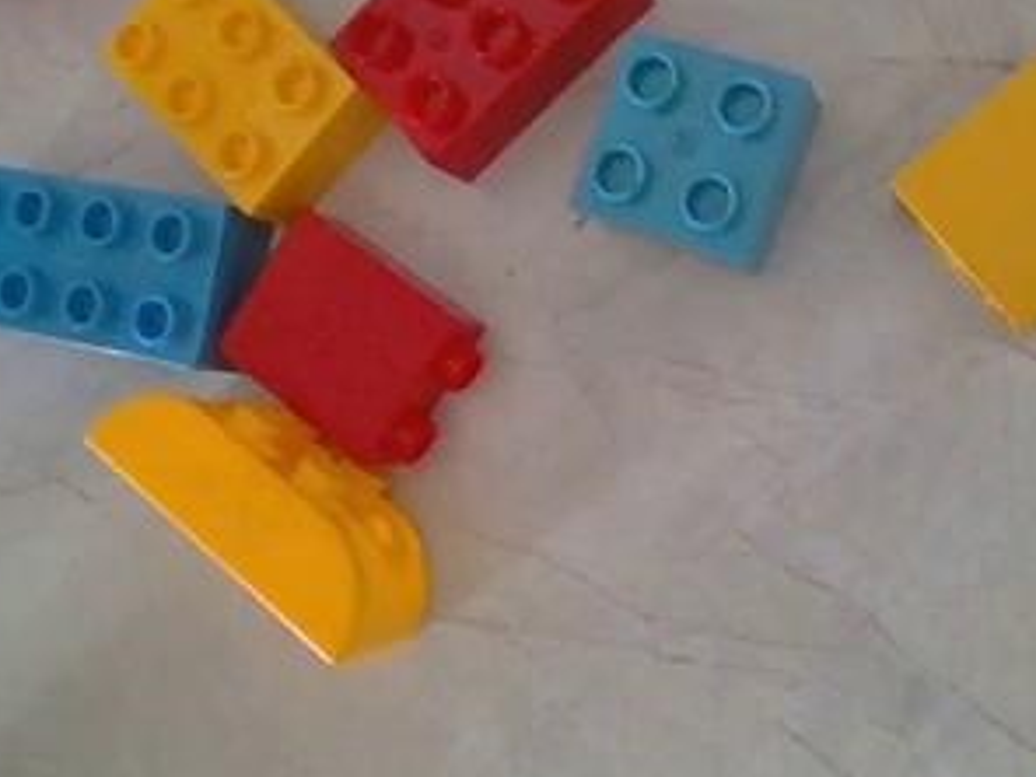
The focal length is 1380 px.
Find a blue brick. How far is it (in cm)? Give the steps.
Position in the image: (701, 131)
Opposite edges: (603, 115), (792, 178)
Size in the image = √((792 - 603)² + (178 - 115)²) = 199 px
Physical size ≈ 3.3 cm
Distance = focal length × physical size / size in the image = 1380 × 3.3 / 199 = 22.9 cm
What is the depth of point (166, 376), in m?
0.28
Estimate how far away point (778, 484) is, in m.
0.24
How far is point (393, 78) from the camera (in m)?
0.24
